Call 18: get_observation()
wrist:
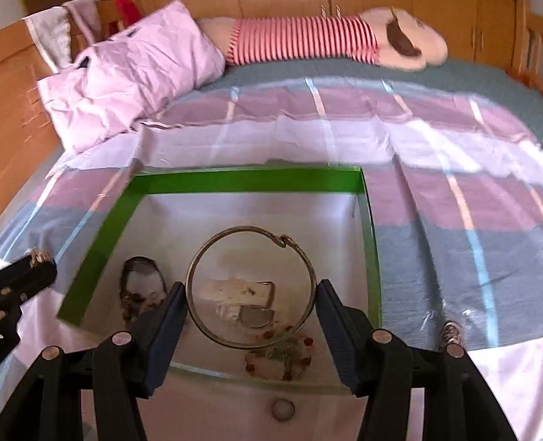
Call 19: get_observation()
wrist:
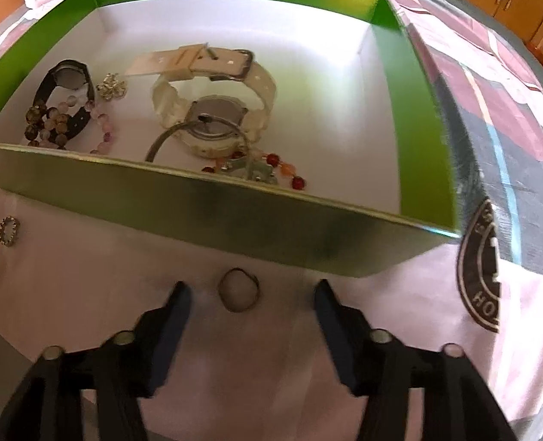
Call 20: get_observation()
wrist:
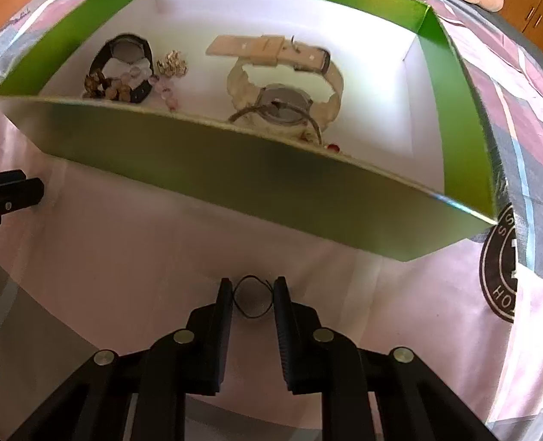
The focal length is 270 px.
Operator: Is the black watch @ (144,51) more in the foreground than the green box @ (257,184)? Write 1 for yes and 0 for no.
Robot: 0
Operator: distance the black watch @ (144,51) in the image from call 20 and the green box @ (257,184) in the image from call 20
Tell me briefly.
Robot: Close to 167 millimeters.
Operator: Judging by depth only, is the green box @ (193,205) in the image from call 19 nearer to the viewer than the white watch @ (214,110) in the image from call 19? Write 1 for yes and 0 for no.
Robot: 1
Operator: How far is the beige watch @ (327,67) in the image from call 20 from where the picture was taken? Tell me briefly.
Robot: Roughly 113 millimeters from the viewpoint.
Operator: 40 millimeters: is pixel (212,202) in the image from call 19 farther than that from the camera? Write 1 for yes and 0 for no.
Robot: 1
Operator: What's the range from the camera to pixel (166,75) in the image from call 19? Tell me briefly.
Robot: Depth: 100 millimeters.
